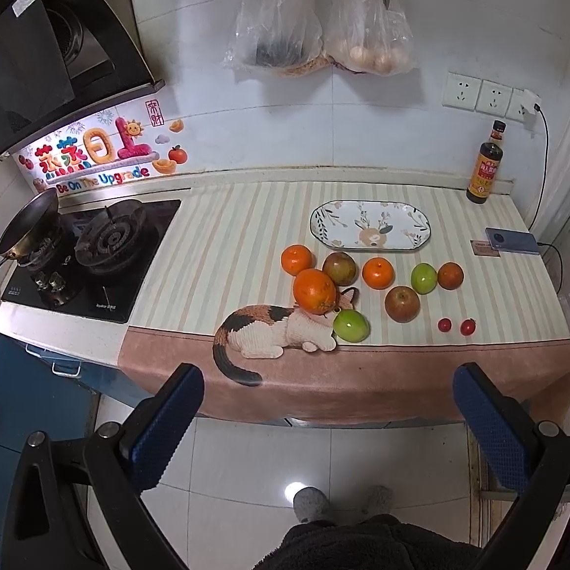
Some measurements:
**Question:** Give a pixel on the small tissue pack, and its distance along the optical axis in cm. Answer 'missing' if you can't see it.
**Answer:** missing

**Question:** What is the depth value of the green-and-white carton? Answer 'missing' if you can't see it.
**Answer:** missing

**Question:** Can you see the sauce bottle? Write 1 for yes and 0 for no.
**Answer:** 1

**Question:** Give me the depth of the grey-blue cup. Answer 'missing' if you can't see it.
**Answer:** missing

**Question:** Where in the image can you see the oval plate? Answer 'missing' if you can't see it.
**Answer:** (370, 232)

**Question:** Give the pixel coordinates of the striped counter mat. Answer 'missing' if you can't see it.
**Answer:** (236, 246)

